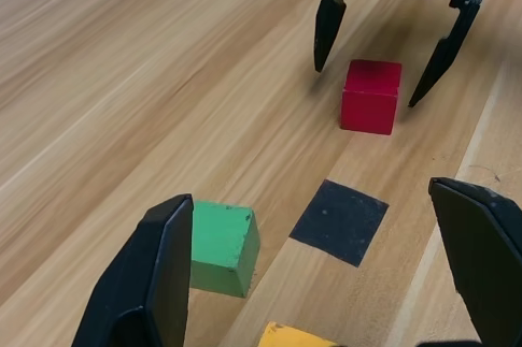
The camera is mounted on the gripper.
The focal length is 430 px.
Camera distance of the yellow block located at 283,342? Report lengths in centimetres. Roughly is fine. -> 21 centimetres.
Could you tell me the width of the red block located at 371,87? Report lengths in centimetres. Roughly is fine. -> 4 centimetres.
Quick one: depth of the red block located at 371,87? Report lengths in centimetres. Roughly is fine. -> 31 centimetres.
